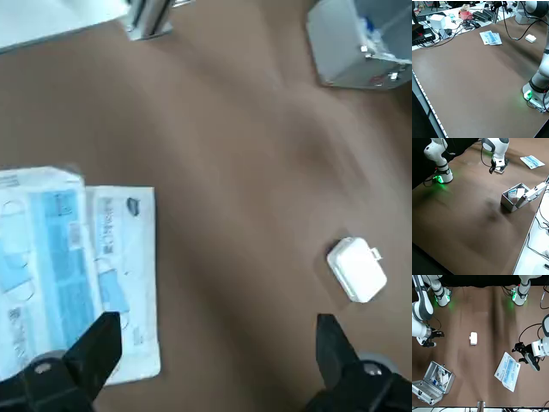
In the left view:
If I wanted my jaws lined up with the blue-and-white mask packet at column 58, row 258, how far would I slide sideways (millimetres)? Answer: The sideways correction needed to align the end effector with the blue-and-white mask packet at column 58, row 258 is 202 millimetres to the left.
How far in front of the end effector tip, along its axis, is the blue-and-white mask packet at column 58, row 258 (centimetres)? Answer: Projected onto the approach axis, the distance from the fingertips to the blue-and-white mask packet at column 58, row 258 comes to 21.7 centimetres.
